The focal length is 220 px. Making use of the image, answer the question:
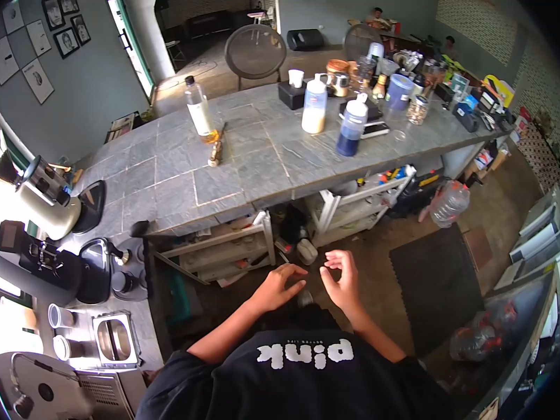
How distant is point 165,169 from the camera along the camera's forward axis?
70.0 cm

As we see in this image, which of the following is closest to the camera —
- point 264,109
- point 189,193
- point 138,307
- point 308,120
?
point 138,307

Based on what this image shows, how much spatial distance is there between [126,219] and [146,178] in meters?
0.176

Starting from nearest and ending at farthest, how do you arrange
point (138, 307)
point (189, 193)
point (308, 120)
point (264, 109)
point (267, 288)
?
1. point (267, 288)
2. point (138, 307)
3. point (189, 193)
4. point (308, 120)
5. point (264, 109)

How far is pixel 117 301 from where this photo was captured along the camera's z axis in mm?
469

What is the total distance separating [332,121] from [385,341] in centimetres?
79.3

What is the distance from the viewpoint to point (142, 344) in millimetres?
418

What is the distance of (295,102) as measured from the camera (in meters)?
0.831

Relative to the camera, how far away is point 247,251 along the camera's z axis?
1.148m

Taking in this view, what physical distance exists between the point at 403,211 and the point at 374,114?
846mm

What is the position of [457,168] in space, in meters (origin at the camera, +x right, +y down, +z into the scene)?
(1.399, -0.321, 1.223)

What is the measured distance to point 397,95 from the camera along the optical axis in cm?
83.3

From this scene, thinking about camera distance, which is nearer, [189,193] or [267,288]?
[267,288]

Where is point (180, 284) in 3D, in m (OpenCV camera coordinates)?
(-0.533, 0.403, 1.018)

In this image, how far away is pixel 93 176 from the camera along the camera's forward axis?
710mm

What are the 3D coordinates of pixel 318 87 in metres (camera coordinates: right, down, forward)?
(0.130, -0.392, 0.599)

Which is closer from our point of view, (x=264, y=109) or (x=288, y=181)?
(x=288, y=181)

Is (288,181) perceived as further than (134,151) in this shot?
No

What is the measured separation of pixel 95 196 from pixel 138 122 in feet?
2.585

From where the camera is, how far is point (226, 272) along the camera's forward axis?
130.9cm

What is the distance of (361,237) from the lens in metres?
1.544

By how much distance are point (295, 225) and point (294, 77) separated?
2.913 feet

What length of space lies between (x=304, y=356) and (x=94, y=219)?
0.862 metres
